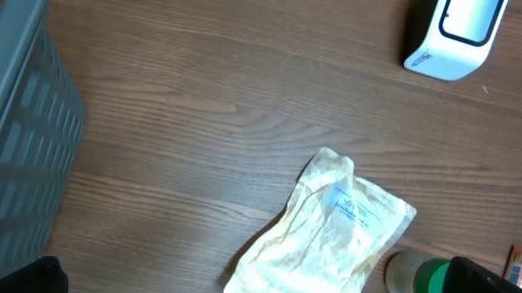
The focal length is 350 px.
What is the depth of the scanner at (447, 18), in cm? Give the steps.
Physical size ≈ 11.0 cm
Edge pixels: (414, 6), (494, 35)
Size in the image = √((494 - 414)² + (35 - 6)²) = 85 px
Depth = focal length × physical size / size in the image = 350 × 11.0 / 85 = 45.3 cm
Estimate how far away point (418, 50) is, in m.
0.46
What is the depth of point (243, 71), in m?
0.47
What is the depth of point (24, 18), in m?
0.17
